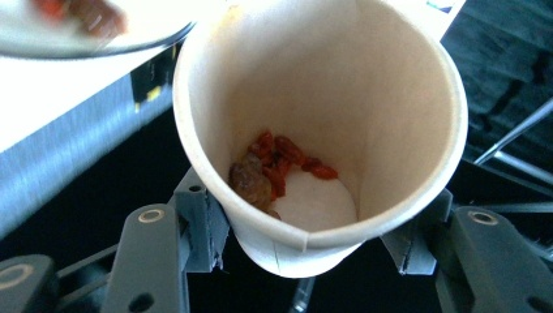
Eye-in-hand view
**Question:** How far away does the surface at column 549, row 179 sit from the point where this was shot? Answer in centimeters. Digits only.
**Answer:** 230

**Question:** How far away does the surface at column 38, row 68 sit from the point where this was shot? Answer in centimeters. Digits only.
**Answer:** 22

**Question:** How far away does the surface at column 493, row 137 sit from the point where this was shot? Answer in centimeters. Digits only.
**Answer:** 230

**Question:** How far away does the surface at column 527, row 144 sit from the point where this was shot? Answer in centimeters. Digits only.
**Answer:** 223

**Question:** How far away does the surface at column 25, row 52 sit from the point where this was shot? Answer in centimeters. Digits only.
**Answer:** 20

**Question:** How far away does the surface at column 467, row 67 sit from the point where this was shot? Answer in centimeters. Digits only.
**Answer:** 212

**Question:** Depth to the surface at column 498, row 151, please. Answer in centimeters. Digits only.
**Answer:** 231

